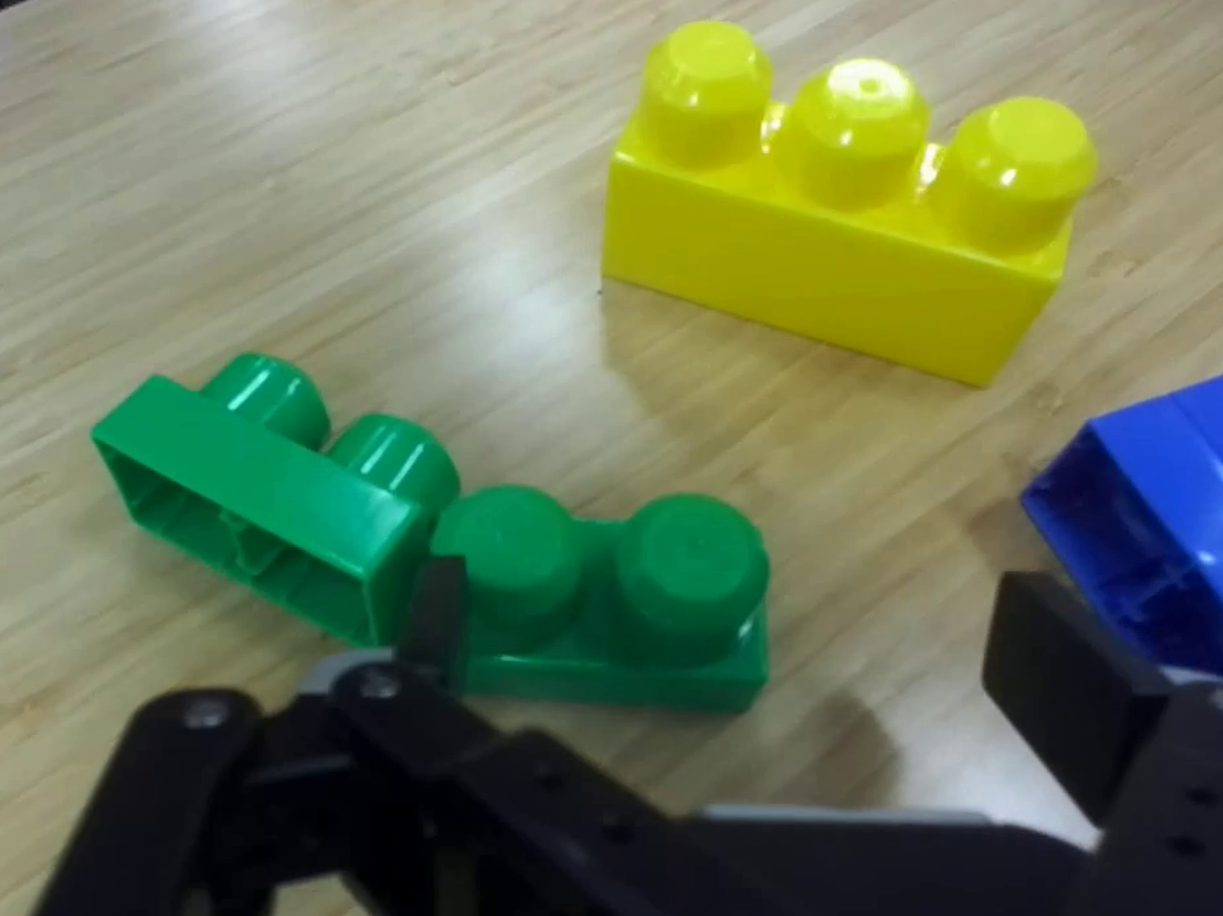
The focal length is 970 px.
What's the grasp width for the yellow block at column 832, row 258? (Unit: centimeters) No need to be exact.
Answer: roughly 6 centimeters
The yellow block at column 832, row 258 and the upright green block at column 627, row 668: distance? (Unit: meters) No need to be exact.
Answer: Just about 0.10 meters.
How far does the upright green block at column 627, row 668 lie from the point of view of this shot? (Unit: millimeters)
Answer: About 168 millimeters from the camera.
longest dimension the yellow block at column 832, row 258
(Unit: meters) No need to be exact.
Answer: It measures roughly 0.09 meters.
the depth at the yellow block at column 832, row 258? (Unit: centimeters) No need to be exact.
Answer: It's 20 centimeters away.
